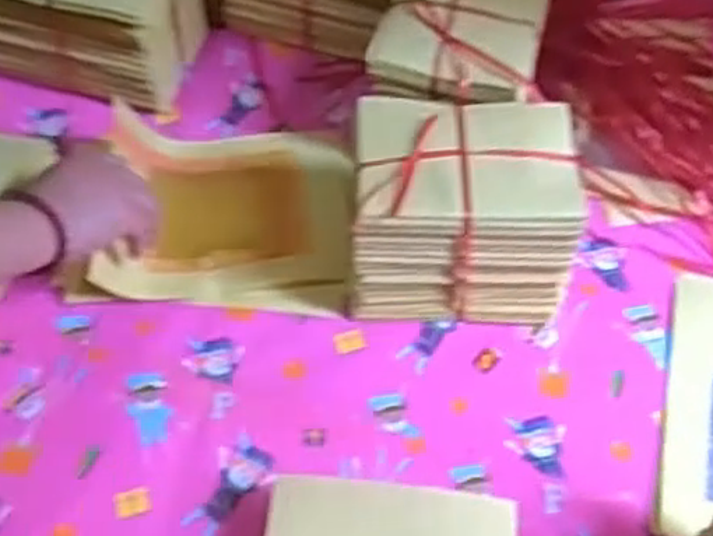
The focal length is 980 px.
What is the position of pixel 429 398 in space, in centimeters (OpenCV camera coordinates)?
(5.5, 9.8, 73.9)

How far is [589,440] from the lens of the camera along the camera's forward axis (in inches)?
28.58

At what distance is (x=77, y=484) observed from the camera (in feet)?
2.269

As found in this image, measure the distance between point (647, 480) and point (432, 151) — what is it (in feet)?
0.930

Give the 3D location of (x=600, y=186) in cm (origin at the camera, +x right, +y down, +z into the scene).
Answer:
(21.3, -7.1, 84.9)

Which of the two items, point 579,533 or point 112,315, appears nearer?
point 579,533

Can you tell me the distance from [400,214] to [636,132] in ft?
1.046

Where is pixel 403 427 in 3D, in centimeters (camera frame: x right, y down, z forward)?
(3.5, 11.7, 72.4)

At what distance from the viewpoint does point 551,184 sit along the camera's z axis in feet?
2.250

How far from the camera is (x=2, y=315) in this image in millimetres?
766

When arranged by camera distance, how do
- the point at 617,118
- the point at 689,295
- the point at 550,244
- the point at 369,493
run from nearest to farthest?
the point at 369,493 < the point at 550,244 < the point at 689,295 < the point at 617,118

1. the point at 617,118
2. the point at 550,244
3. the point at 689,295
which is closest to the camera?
the point at 550,244

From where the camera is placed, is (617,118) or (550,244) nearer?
(550,244)

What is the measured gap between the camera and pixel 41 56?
0.861 meters

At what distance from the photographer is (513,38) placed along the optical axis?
0.779 metres

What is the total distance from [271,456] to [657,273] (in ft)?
1.153

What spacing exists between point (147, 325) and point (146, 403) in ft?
0.224

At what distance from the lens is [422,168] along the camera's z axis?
0.694 metres

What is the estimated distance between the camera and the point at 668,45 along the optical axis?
3.120 ft

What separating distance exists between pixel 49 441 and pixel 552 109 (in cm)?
44.0

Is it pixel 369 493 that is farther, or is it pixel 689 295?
pixel 689 295

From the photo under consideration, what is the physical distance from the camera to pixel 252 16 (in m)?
0.914

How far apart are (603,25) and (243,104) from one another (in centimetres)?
36.0
